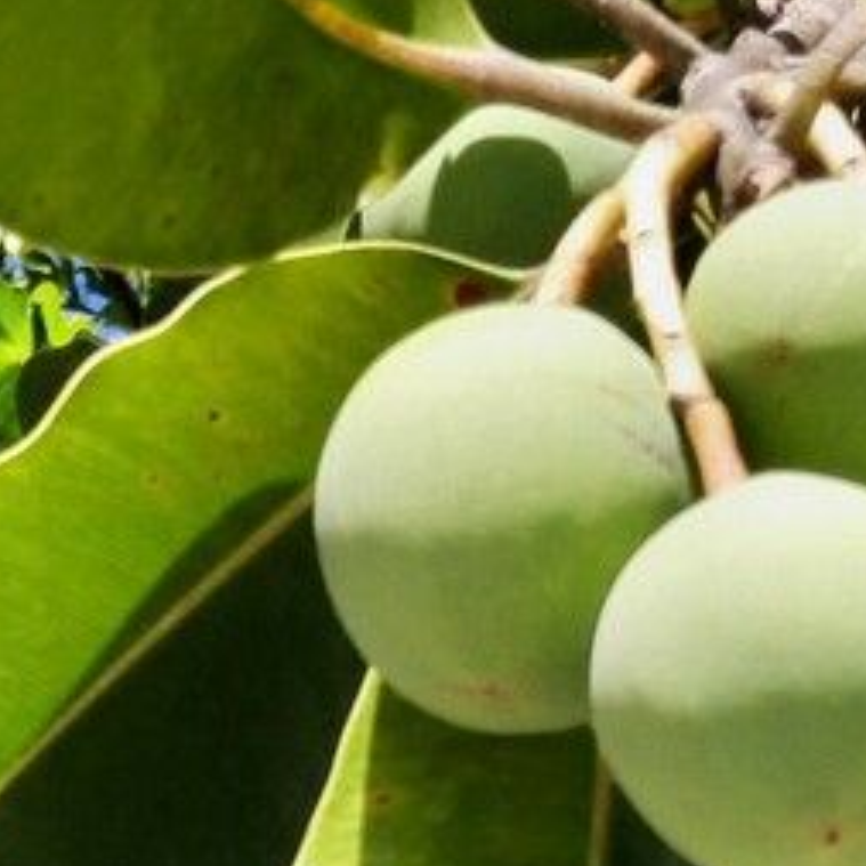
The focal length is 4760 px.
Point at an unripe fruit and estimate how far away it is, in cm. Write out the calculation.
Position in the image: (494, 508)
Edges: (433, 710), (552, 306)
Size in pixels = sqrt((552 - 433)**2 + (710 - 306)**2) = 421 px
Physical size ~ 3.6 cm
Depth = focal length * physical size / size in pixels = 4760 * 3.6 / 421 = 40.7 cm
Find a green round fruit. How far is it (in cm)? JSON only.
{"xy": [799, 686], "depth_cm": 39.0}
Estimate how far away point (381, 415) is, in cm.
41.5
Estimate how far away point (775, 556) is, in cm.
39.1
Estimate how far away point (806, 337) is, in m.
0.412
